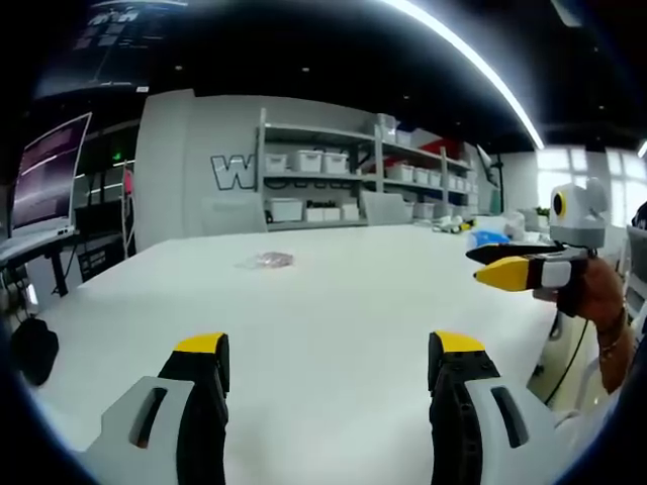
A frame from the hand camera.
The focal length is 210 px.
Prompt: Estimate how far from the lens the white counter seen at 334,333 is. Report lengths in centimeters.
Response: Approximately 21.3 centimeters.

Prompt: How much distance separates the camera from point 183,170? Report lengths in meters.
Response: Depth: 2.186 meters.

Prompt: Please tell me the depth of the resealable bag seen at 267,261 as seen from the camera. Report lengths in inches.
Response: The depth is 19.0 inches.

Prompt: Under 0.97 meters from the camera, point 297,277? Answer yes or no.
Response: Yes.

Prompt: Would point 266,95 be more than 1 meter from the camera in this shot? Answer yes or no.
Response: Yes.

